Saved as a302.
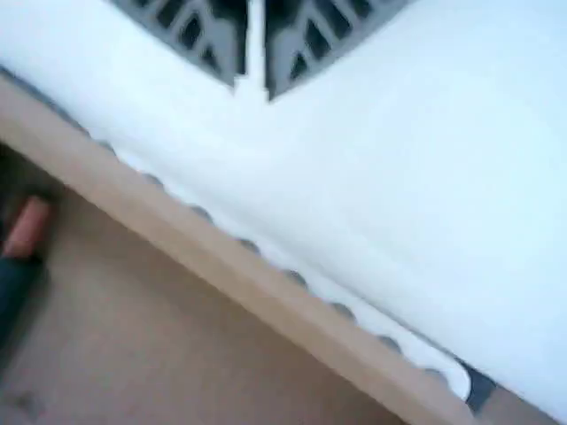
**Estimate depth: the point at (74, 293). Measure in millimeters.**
Close to 230 mm.

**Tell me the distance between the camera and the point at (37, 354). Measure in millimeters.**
Approximately 224 mm.

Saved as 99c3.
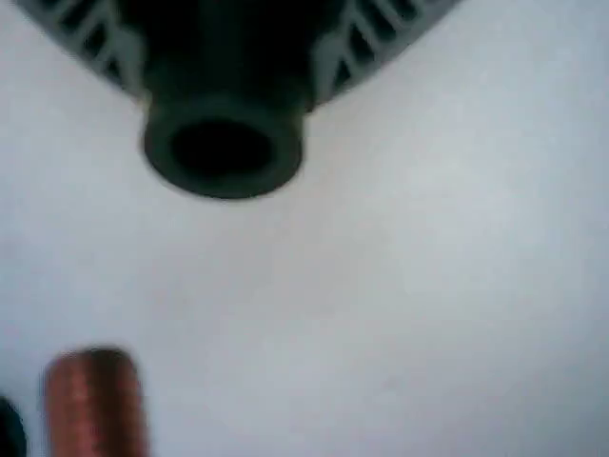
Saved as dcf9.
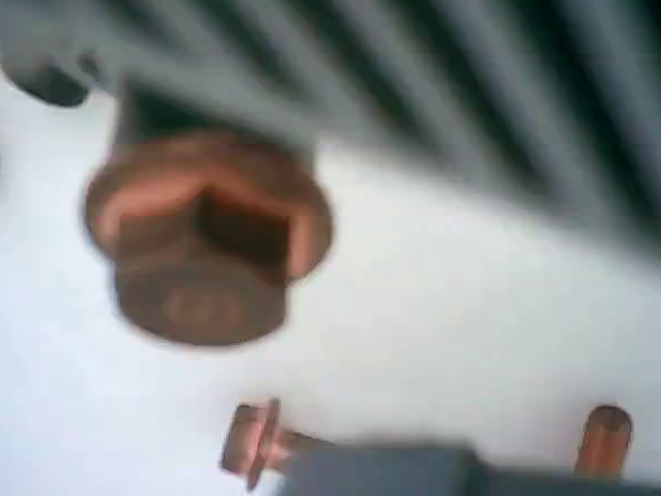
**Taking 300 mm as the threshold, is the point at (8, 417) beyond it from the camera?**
No

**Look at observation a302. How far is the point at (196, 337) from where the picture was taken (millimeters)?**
Approximately 232 mm.

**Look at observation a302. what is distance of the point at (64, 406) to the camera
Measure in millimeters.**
221 mm from the camera.

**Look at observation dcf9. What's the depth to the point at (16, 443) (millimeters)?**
I'd say 186 mm.

